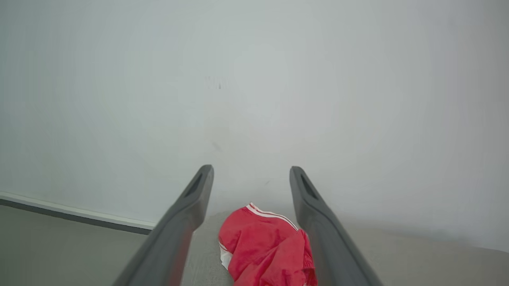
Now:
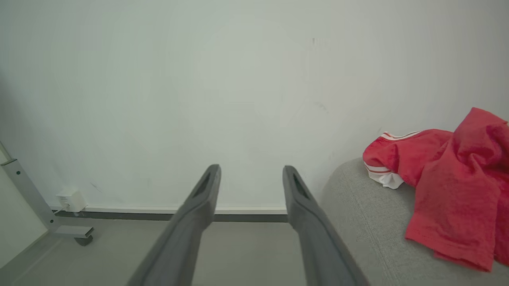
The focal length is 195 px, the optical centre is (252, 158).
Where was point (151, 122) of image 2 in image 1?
[60, 121]
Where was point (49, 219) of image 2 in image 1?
out of view
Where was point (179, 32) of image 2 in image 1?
[106, 42]
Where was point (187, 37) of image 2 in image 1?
[114, 50]
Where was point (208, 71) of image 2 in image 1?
[132, 93]
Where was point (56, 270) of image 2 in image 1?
out of view
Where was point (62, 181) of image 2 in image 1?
out of view
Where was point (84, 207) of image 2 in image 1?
out of view
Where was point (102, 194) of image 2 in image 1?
out of view
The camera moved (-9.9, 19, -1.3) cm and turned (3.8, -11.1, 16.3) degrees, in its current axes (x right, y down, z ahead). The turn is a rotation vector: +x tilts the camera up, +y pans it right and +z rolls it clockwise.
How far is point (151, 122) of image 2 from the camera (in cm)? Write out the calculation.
Match in image 1: (60, 121)
Lens distortion: too large to triangulate
Estimated depth ~ 62.9 cm
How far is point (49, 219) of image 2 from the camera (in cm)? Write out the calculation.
Match in image 1: out of view, so can't triangulate
Estimated depth ~ 71.2 cm
